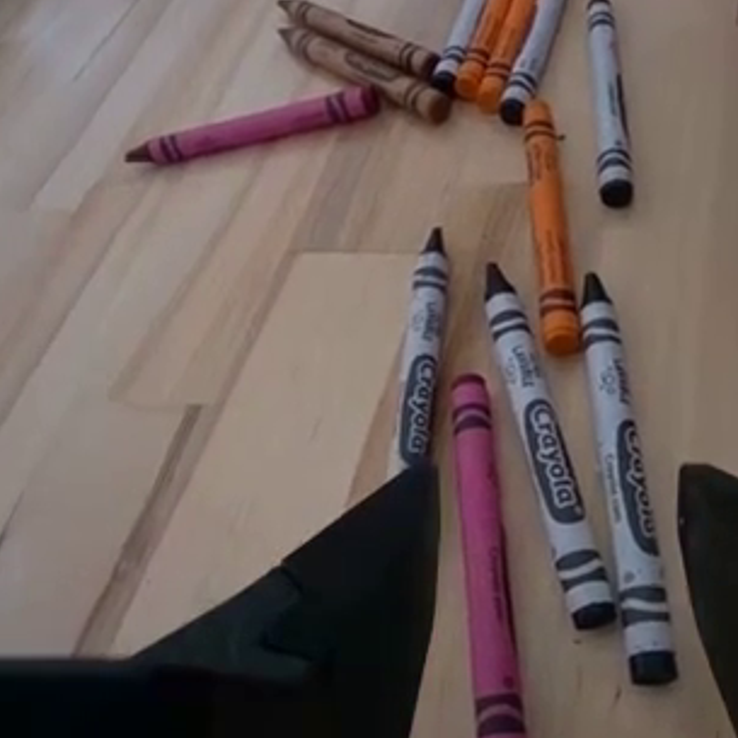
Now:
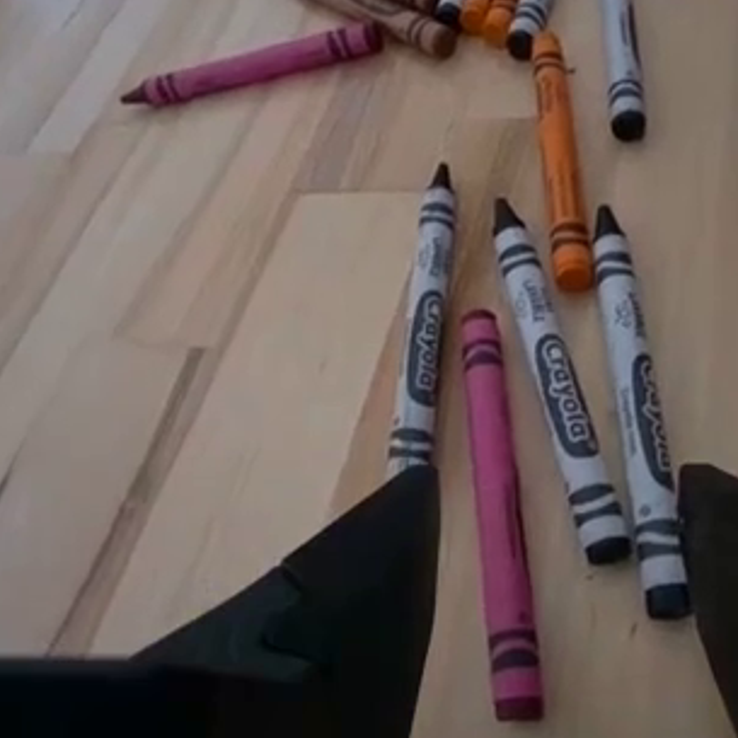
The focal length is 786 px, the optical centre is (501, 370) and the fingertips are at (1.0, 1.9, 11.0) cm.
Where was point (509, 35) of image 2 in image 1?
[502, 102]
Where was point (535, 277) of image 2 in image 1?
[525, 342]
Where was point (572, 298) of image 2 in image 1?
[560, 362]
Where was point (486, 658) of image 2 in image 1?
[473, 722]
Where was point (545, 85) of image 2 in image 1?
[536, 153]
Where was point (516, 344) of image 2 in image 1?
[505, 410]
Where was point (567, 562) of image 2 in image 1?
[553, 627]
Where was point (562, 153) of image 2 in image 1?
[552, 220]
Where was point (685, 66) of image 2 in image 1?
[672, 137]
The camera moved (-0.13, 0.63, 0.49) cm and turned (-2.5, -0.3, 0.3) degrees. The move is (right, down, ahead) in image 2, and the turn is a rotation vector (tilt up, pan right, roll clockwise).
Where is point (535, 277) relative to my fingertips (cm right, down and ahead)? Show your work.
In image 1: (525, 342)
Lens distortion: small
Without the rotation = (525, 342) rotated by (2.5, 0.3, -0.3) degrees = (529, 307)
Shift in y = 307 - 277 = 30 px
Pixels from centre = 307 - 370 = -63 px
Depth = (focal length * move down - pixels from centre * move ahead) / shift = (786 * 0.63 - (-63) * 0.49) / 30 = (495.18 - (-30.87)) / 30 = 526.05 / 30 = 17.5 cm
Right of the camera = (x - centre x) * depth / focal length = (535 - 501) * 17.5 / 786 = 0.8 cm
Down from the camera = (y - centre y) * depth / focal length = (277 - 370) * 17.5 / 786 = -2.1 cm
From the fingertips = (right, down, depth) - fingertips = (0.8, -2.1, 17.5) - (1.0, 1.9, 11.0) = (-0.2, -4.0, 6.5) cm
Is that point where the fingertips would close? no
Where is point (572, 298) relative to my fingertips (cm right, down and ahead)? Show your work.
In image 1: (560, 362)
Lens distortion: small
Without the rotation = (560, 362) rotated by (2.5, 0.3, -0.3) degrees = (564, 327)
Shift in y = 327 - 298 = 29 px
Pixels from centre = 327 - 370 = -43 px
Depth = (focal length * move down - pixels from centre * move ahead) / shift = (786 * 0.63 - (-43) * 0.49) / 29 = (495.18 - (-21.07)) / 29 = 516.25 / 29 = 17.8 cm
Right of the camera = (x - centre x) * depth / focal length = (572 - 501) * 17.8 / 786 = 1.6 cm
Down from the camera = (y - centre y) * depth / focal length = (298 - 370) * 17.8 / 786 = -1.6 cm
From the fingertips = (right, down, depth) - fingertips = (1.6, -1.6, 17.8) - (1.0, 1.9, 11.0) = (0.6, -3.5, 6.8) cm
Is that point where the fingertips would close? no
